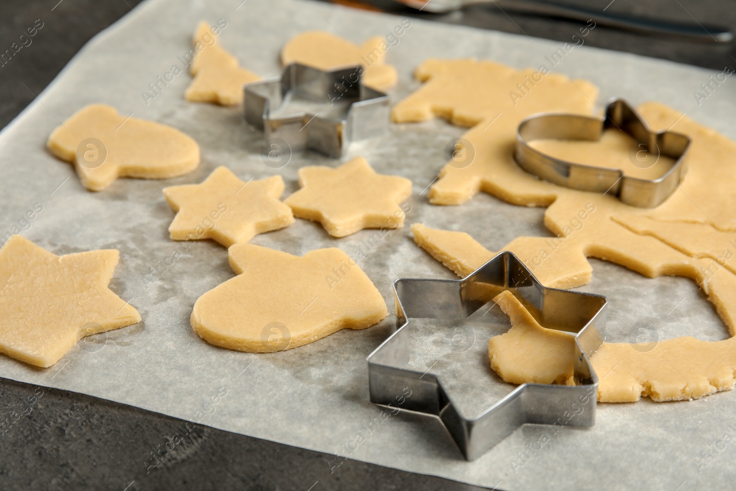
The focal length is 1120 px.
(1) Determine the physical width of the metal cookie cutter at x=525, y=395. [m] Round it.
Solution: 0.07 meters
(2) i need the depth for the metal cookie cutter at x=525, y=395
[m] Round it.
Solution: 0.33 meters
